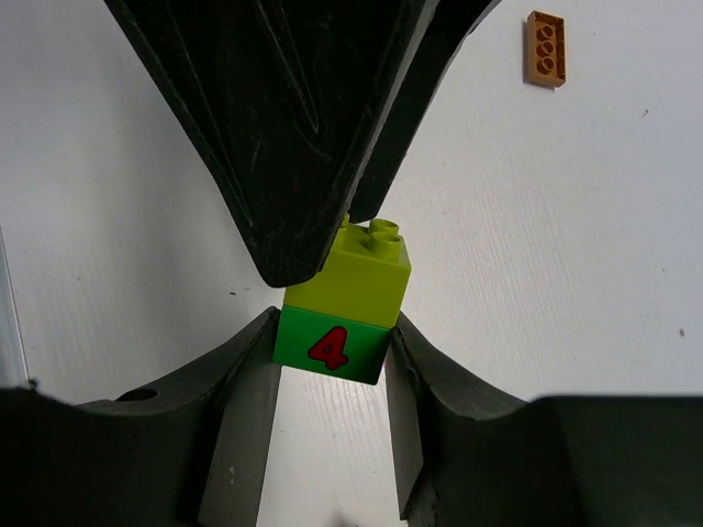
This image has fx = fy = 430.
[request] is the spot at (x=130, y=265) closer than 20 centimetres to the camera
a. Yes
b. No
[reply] b.
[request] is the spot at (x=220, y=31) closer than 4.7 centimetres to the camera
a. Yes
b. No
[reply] b.
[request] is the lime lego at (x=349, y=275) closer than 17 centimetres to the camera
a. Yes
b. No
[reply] a.
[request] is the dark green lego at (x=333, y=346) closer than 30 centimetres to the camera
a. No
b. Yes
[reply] b.
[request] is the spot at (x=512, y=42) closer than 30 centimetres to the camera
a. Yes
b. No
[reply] b.
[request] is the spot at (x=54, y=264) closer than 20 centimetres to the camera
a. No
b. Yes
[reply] a.
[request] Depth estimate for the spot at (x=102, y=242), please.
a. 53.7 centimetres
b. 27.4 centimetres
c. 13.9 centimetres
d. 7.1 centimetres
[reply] b.
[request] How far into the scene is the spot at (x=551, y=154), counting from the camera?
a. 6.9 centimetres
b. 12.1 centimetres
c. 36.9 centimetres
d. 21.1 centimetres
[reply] c.
